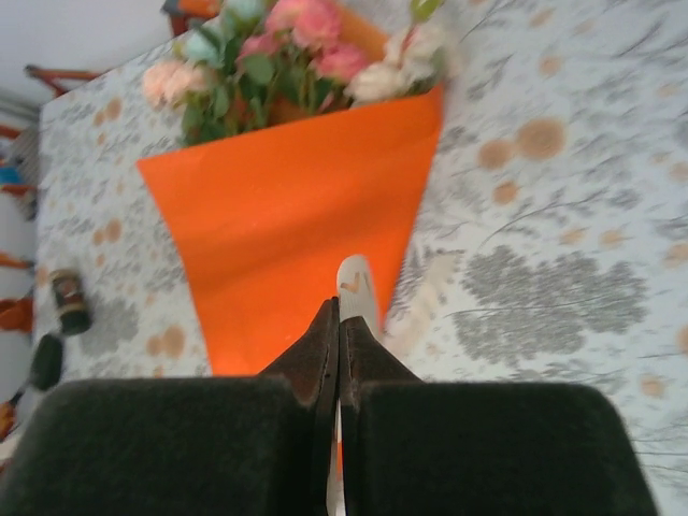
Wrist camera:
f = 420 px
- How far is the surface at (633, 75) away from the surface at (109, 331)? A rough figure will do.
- 724 millimeters
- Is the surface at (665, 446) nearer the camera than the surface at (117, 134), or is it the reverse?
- the surface at (665, 446)
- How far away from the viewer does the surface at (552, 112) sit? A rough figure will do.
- 372 millimeters
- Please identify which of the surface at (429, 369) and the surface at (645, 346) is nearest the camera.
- the surface at (645, 346)
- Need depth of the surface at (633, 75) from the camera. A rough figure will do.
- 345 millimeters
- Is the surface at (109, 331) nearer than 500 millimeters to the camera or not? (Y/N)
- N
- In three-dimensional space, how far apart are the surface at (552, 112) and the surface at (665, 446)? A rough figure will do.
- 283 millimeters
